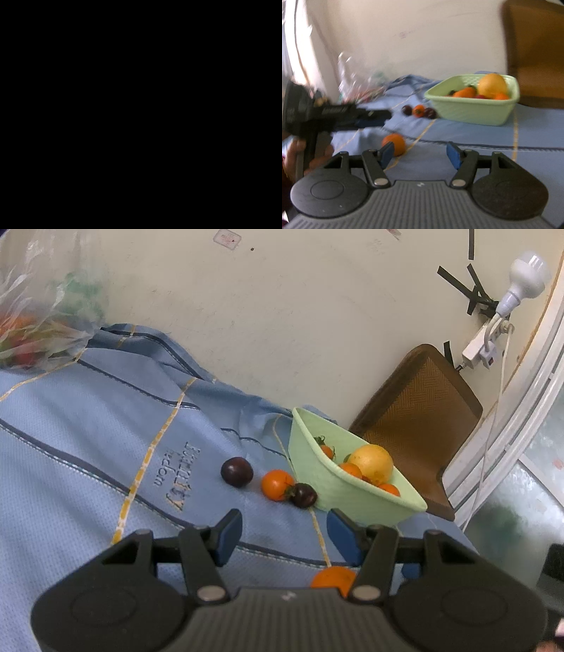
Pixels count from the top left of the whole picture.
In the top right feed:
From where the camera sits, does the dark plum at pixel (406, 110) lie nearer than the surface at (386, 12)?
Yes
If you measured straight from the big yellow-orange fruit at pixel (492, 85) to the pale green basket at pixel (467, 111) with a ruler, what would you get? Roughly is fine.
I'd say 83 millimetres.
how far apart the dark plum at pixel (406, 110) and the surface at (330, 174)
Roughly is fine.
It comes to 262 millimetres.
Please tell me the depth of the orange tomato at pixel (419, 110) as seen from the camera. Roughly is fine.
Close to 285 millimetres.
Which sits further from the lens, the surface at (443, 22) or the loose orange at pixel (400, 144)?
The surface at (443, 22) is deeper.
